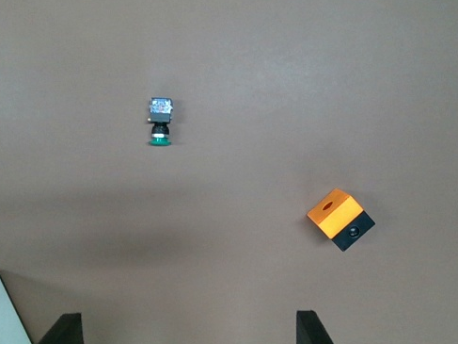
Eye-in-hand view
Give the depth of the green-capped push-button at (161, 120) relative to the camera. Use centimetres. 61.5
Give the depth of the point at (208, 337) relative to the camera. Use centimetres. 69.9
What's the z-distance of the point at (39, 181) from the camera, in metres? 0.643
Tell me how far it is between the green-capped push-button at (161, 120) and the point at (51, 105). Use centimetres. 19.9
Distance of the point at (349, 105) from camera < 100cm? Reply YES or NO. YES.
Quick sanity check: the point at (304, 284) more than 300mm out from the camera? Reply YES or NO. YES.
